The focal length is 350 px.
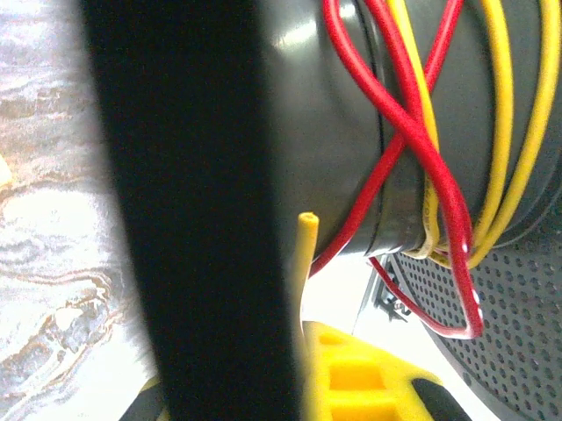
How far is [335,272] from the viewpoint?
0.508 metres

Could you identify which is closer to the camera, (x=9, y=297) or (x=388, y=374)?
(x=388, y=374)

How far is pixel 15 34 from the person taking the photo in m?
0.420

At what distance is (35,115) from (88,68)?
0.101 meters

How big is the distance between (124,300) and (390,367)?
13.71 inches

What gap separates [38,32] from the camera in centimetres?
43.6

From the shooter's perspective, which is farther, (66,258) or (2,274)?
(66,258)

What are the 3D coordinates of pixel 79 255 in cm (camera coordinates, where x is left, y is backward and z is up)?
(21.1, -35.1, -4.6)

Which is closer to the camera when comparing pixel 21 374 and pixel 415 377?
pixel 415 377

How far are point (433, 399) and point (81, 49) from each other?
55.7cm

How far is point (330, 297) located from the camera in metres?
0.482

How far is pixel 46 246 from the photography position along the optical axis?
1.115 feet

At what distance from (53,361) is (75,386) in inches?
1.16

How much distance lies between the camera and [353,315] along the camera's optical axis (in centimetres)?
49.0

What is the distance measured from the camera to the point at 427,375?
6.3 cm

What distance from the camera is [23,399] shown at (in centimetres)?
28.5

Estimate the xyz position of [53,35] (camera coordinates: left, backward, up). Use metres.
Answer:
(0.303, -0.444, 0.229)
